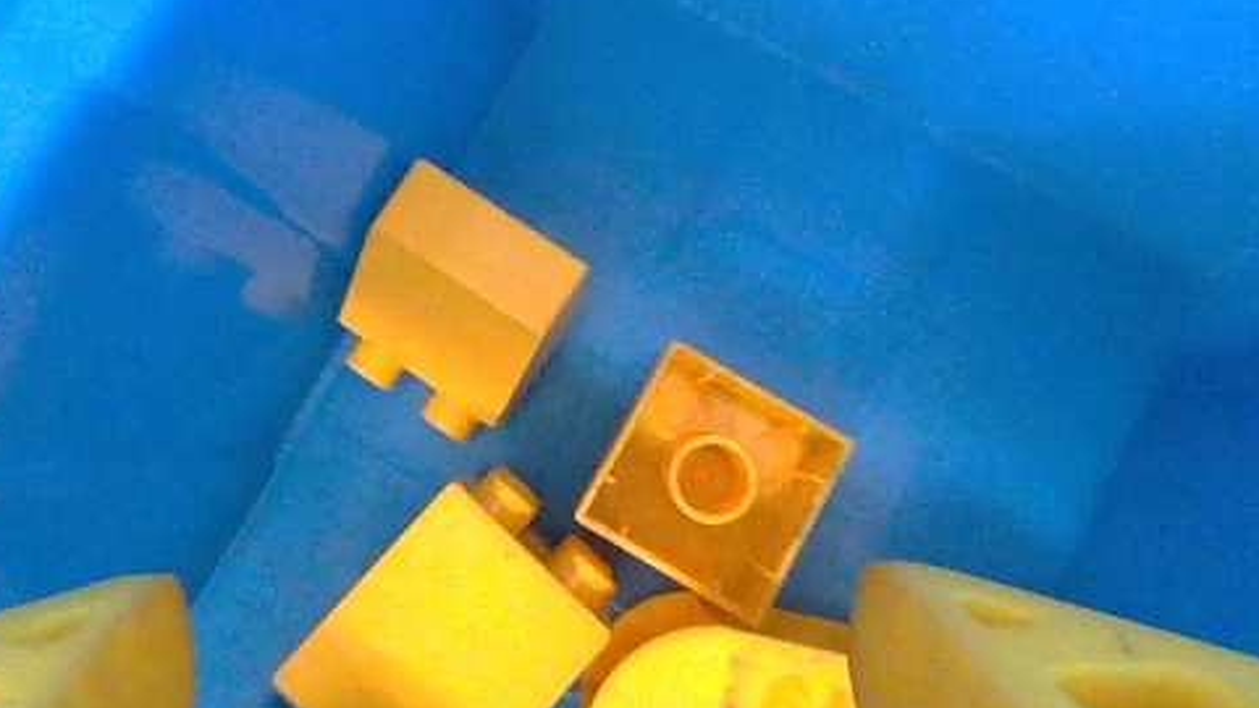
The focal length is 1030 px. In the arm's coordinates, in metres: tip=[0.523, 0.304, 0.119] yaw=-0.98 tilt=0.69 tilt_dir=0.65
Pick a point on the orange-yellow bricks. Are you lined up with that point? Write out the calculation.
Orange-yellow bricks: at (457, 289)
Spot straight below the gripper: (544, 570)
Gap right in the image ≈ -0.013 m
Gap up in the image ≈ 0.042 m
Image right, in the arm's axes = (cos(yaw), sin(yaw)) = (cos(-0.98), sin(-0.98)) = (0.557, -0.830)
Image up, in the arm's axes = (-sin(yaw), cos(yaw)) = (0.830, 0.557)
Move = gap right × image right + gap up × image up = -0.013 × (0.557, -0.830) + 0.042 × (0.830, 0.557) = (0.028, 0.034) m
New position = tip + move = (0.523, 0.304) + (0.028, 0.034) = (0.551, 0.338) m
Distance to move = √(0.028² + 0.034²) = 0.044 m
Lined up (within 0.02 m)? 0.044 ≥ 0.02, so no
